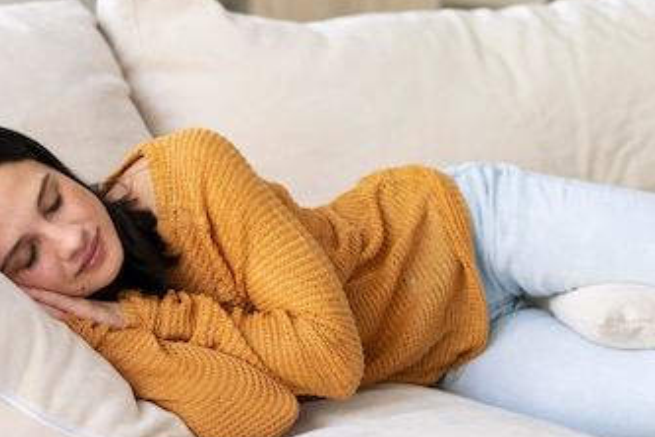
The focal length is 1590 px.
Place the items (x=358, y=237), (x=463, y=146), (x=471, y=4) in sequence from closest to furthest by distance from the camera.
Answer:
1. (x=358, y=237)
2. (x=463, y=146)
3. (x=471, y=4)

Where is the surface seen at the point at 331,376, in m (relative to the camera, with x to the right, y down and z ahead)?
(0.00, 0.16, 1.64)

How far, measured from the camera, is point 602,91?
2.46 meters

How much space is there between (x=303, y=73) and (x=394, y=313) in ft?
1.64

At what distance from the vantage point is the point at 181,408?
5.16 feet

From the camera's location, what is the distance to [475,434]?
1581 millimetres

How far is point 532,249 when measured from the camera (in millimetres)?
1931

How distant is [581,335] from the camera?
1866 mm

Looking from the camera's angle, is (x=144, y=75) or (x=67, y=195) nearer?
(x=67, y=195)

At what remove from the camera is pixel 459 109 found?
2312mm

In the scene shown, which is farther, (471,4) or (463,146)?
(471,4)

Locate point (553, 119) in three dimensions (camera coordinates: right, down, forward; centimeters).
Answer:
(34, -15, 239)

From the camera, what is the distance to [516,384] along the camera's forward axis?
184 centimetres

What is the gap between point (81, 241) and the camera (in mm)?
1601

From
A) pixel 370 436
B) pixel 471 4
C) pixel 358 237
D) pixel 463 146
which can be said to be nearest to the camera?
pixel 370 436

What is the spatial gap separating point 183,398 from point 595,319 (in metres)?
0.50

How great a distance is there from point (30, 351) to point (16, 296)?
6cm

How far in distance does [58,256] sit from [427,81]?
2.80ft

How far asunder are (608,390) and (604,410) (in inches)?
0.9

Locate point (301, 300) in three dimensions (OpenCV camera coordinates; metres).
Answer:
(-0.03, 0.08, 1.65)

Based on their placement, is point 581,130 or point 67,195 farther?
point 581,130

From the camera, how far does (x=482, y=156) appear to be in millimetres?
2296

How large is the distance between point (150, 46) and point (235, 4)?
318 cm
